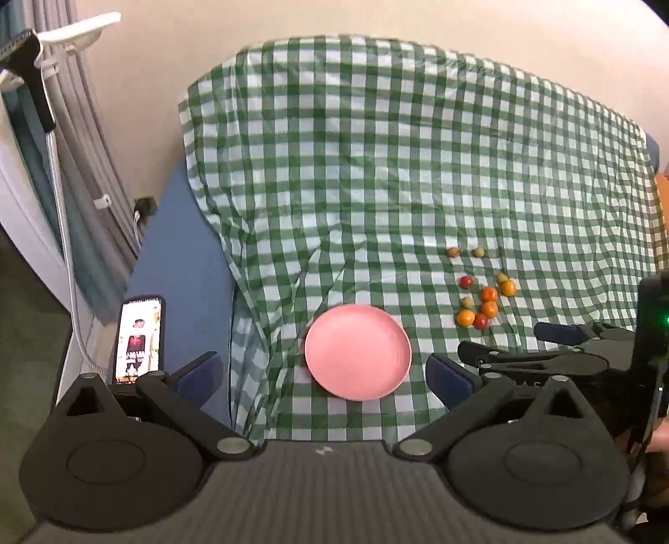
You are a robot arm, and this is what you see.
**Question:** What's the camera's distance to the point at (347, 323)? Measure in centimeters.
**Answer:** 60.5 centimeters or so.

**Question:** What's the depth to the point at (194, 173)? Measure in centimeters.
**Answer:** The point at (194, 173) sits about 59.4 centimeters away.

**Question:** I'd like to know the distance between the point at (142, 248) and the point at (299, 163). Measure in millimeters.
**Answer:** It comes to 401 millimeters.

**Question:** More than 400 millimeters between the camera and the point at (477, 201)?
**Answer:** Yep

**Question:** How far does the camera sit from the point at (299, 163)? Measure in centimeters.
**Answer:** Roughly 69.7 centimeters from the viewpoint.

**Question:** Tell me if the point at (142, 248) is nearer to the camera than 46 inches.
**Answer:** Yep

